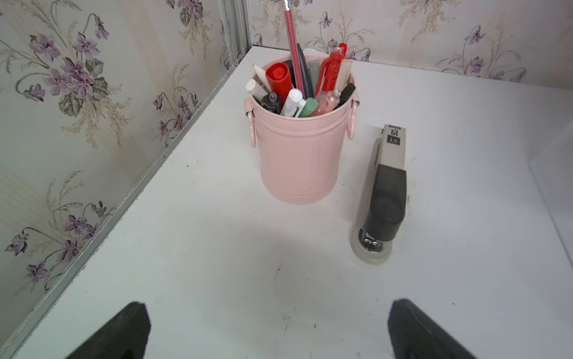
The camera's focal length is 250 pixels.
Taking depth into account, what's the distance between the pink pen cup at (298, 154) and the stapler at (384, 188) (cm)? About 8.0 centimeters
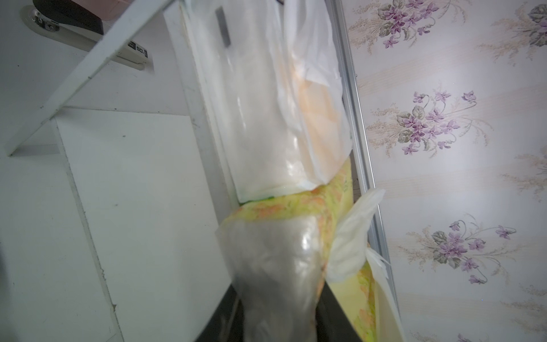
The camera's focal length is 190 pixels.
Taking depth into account, what's the distance between the point at (405, 251) and the point at (120, 288) (cm)? About 49.0 centimeters
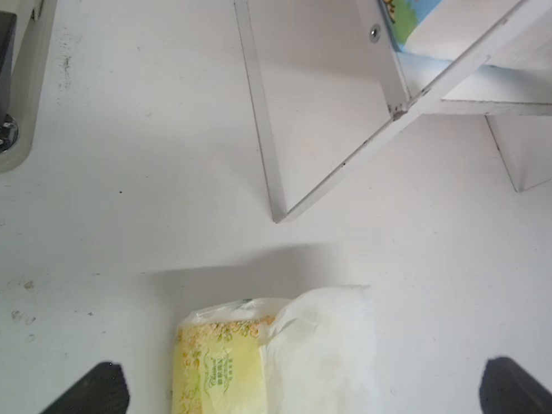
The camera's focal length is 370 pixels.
Taking depth into account, what's the distance between the desk at (126, 212) and the yellow pack at (224, 385) (cm)? About 11.9 centimeters
